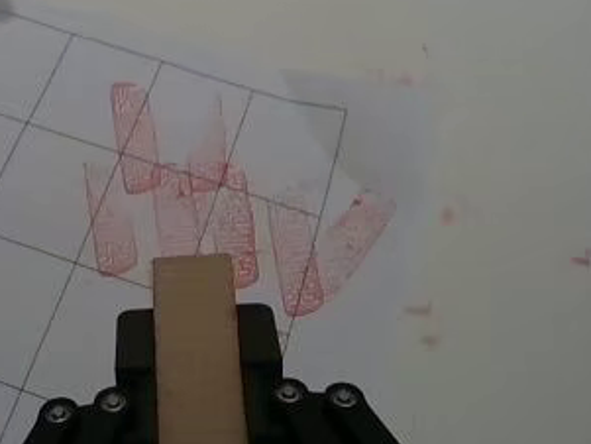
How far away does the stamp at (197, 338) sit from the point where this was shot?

about 160 mm

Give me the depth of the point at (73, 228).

about 236 mm

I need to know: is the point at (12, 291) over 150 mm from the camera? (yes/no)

yes

